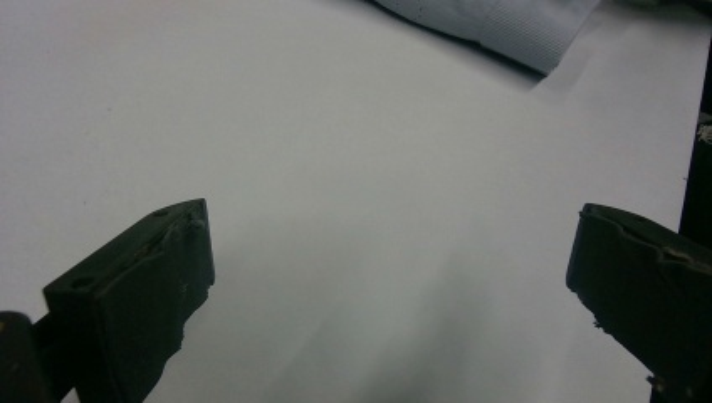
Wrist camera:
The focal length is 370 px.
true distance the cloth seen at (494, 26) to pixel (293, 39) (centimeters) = 14
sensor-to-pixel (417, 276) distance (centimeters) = 15
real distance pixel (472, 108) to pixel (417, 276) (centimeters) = 13
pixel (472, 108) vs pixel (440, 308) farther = pixel (472, 108)
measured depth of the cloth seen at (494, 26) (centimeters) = 25
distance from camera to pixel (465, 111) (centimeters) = 23
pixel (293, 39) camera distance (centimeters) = 26
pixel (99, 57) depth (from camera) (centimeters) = 23
